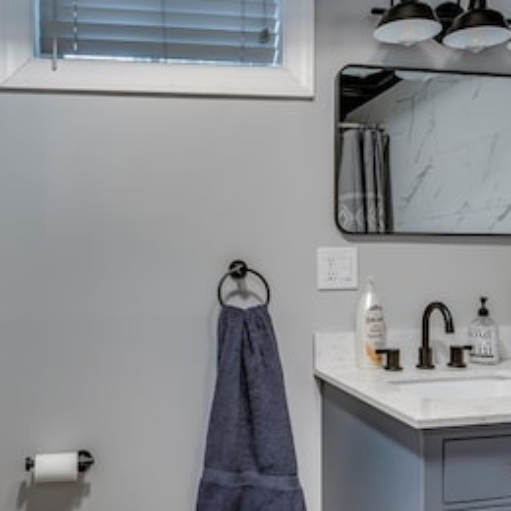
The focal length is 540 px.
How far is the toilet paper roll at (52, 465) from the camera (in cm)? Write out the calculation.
Opposite edges: (30, 470), (79, 468)
Actual size: about 13.4 cm
Apparent size = sqrt((79 - 30)^2 + (470 - 468)^2) = 49 px
Depth = focal length * actual size / apparent size = 540 * 13.4 / 49 = 147.7 cm
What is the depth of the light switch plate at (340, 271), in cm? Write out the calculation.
Opposite edges: (337, 246), (337, 290)
Actual size: about 13.7 cm
Apparent size = 290 - 246 = 44 px
Depth = focal length * actual size / apparent size = 540 * 13.7 / 44 = 168.1 cm
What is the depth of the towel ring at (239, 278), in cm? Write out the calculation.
Opposite edges: (216, 288), (271, 288)
Actual size: about 16.3 cm
Apparent size = 271 - 216 = 55 px
Depth = focal length * actual size / apparent size = 540 * 16.3 / 55 = 160.0 cm
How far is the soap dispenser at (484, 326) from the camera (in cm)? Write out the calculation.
Opposite edges: (480, 296), (486, 364)
Actual size: about 21.2 cm
Apparent size = sqrt((486 - 480)^2 + (364 - 296)^2) = 68 px
Depth = focal length * actual size / apparent size = 540 * 21.2 / 68 = 168.4 cm
